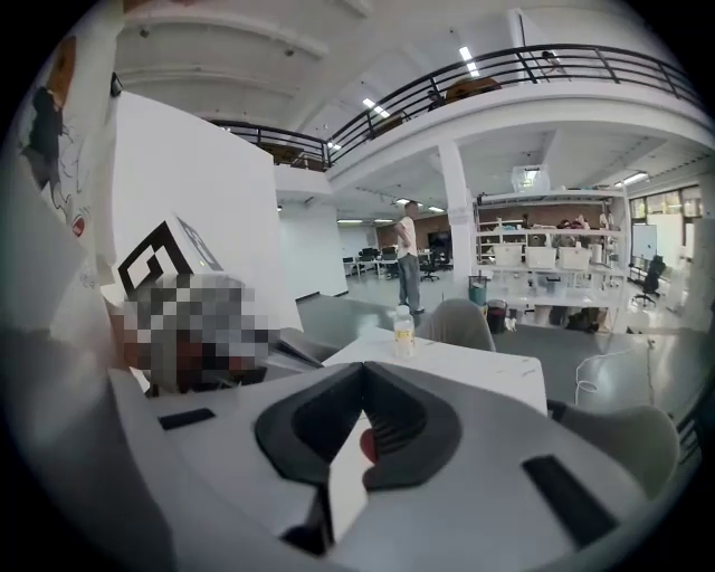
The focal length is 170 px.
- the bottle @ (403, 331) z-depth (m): 0.51
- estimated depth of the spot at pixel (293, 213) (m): 4.07
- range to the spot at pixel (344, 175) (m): 2.98
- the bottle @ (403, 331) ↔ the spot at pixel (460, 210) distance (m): 1.95
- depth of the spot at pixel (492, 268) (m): 1.78
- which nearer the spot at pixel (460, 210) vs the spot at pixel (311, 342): spot at pixel (311, 342)
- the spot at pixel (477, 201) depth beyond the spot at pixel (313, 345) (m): 0.84
